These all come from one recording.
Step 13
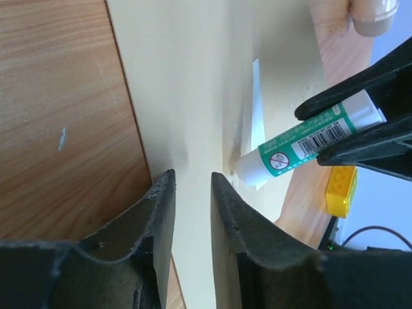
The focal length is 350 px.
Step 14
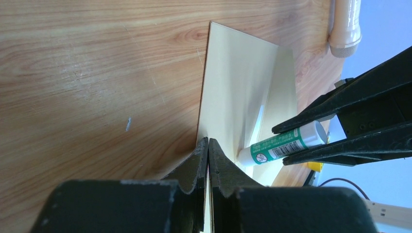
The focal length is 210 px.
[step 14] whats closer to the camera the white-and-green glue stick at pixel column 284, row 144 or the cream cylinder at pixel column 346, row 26 Looks like the white-and-green glue stick.
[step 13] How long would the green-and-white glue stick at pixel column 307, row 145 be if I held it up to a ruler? I'd put the green-and-white glue stick at pixel column 307, row 145 at 3 inches.
